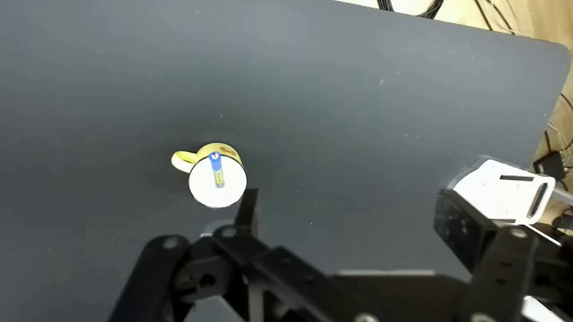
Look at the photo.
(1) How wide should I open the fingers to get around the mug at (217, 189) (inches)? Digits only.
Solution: 3.6
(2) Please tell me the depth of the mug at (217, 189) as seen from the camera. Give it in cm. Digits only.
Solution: 53.8
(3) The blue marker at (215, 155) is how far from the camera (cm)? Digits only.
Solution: 49.6
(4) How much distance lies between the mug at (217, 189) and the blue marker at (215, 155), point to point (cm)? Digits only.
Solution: 6.9
